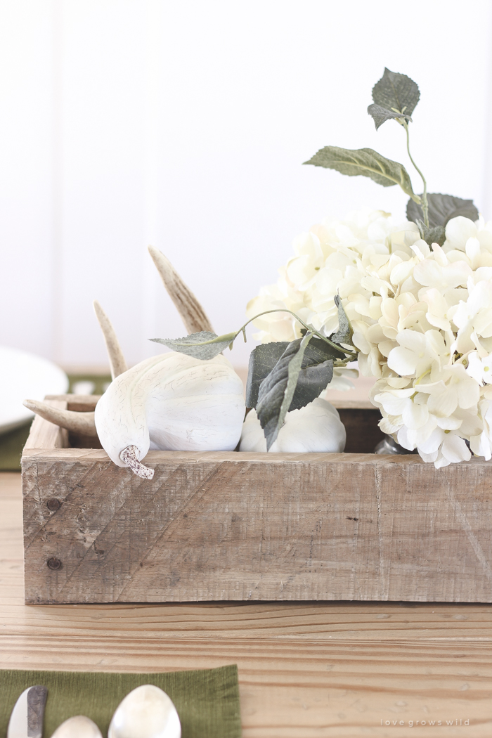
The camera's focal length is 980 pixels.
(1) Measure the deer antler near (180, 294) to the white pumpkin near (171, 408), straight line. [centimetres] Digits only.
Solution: 14.8
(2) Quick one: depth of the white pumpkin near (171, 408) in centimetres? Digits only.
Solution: 81.4
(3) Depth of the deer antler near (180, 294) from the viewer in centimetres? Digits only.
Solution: 92.1
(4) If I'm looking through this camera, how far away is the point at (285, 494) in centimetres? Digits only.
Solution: 81.2
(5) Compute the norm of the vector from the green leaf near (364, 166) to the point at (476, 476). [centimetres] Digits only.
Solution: 29.0
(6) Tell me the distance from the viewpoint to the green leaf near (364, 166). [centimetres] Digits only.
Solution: 87.5
